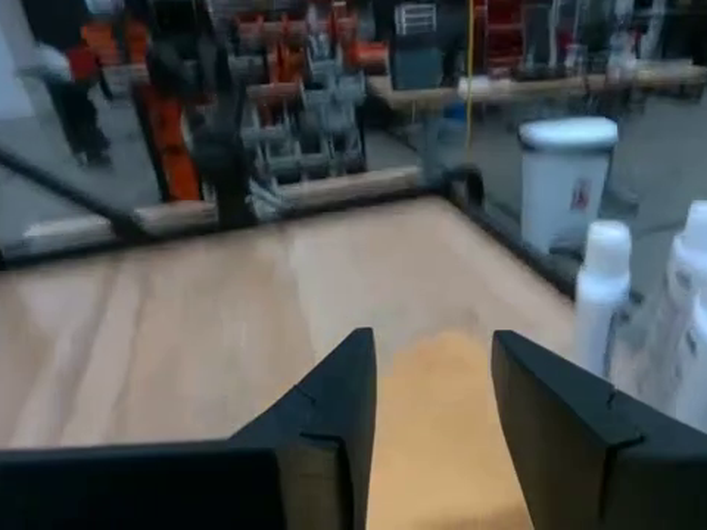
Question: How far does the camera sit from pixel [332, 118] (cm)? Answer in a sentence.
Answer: The range from the camera to pixel [332, 118] is 232.2 cm.

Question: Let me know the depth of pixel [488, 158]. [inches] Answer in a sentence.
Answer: Pixel [488, 158] is at a depth of 150.1 in.

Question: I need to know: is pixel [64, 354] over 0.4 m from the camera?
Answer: Yes

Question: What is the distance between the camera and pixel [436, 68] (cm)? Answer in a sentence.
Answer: The distance between the lens and pixel [436, 68] is 233.3 cm.

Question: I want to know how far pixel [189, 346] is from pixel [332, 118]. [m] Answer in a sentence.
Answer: A straight line from pixel [189, 346] to pixel [332, 118] would be 1.958 m long.

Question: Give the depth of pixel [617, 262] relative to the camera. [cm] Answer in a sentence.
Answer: Pixel [617, 262] has a depth from the camera of 28.1 cm.

